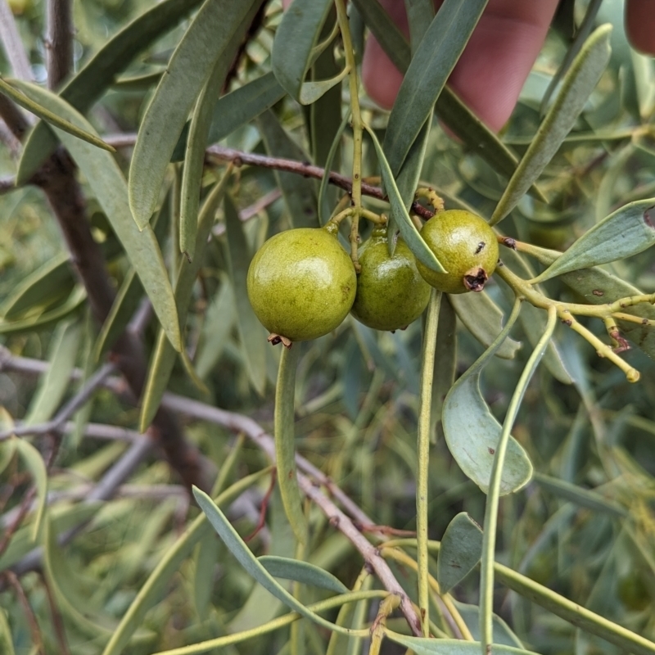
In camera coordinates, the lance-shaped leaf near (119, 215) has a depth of 17 cm.
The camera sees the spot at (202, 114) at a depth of 16 cm.
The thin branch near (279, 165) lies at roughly 19 cm from the camera.
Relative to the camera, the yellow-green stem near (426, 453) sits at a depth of 15 cm.
